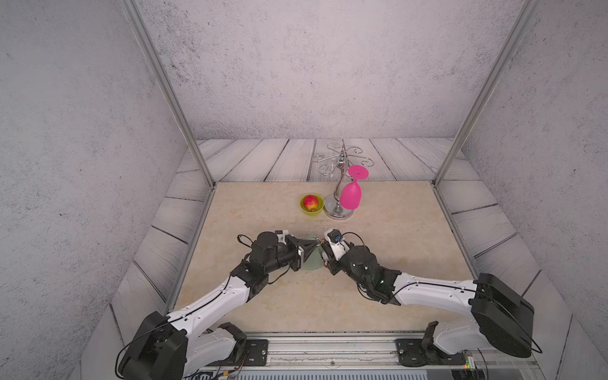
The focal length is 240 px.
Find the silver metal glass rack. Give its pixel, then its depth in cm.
(341, 155), 90.6 cm
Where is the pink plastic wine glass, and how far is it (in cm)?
(351, 193), 91.1 cm
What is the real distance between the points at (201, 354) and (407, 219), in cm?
92.2
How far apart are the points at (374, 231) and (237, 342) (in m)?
0.67
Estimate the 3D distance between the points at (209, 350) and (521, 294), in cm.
94.8
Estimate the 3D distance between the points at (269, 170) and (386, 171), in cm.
60.1
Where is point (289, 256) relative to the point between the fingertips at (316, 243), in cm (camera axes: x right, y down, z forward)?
-8.2, 2.1, -8.1
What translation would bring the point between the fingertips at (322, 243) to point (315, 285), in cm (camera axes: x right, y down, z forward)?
-2.4, 17.0, 8.6
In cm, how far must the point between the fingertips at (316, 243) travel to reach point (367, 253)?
20.8
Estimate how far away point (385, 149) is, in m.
1.13
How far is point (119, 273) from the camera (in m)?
0.68
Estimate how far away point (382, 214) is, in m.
1.11
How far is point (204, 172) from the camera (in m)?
1.19
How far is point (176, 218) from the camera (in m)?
0.97
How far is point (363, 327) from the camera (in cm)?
80.2
